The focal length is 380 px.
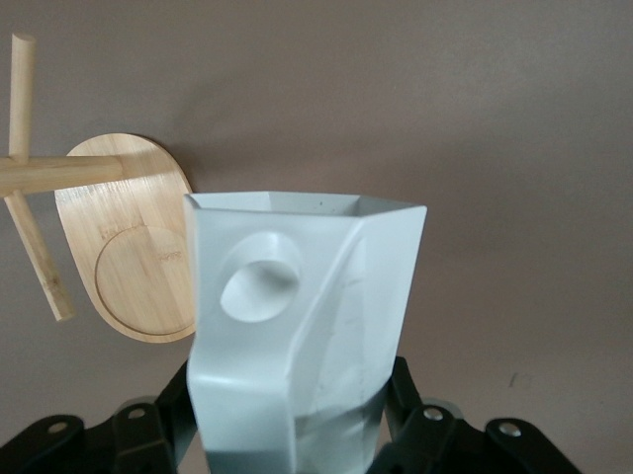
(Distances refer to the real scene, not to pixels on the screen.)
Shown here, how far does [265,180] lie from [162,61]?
0.144 m

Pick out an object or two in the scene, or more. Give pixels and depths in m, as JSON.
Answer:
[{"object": "cup", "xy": [302, 326], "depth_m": 0.094}]

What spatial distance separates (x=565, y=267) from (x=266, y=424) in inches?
17.20

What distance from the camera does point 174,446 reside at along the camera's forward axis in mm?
122

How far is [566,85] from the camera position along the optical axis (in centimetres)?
37.9

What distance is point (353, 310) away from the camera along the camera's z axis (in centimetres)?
11.2

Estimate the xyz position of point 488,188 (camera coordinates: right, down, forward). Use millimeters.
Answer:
(176, -56, 399)

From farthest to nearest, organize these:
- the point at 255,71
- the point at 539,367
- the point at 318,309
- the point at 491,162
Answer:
1. the point at 539,367
2. the point at 491,162
3. the point at 255,71
4. the point at 318,309

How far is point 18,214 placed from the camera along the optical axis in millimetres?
229

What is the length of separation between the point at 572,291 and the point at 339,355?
0.423 meters

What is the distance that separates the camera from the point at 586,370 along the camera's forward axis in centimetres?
45.3

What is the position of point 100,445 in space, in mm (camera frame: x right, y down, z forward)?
(-59, 55, 102)

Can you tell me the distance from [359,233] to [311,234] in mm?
13

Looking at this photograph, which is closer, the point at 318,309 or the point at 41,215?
the point at 318,309

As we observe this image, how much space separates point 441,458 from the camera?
0.088m

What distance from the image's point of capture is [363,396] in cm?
12.8

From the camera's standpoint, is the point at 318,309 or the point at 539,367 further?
the point at 539,367

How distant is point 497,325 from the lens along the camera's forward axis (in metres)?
0.434
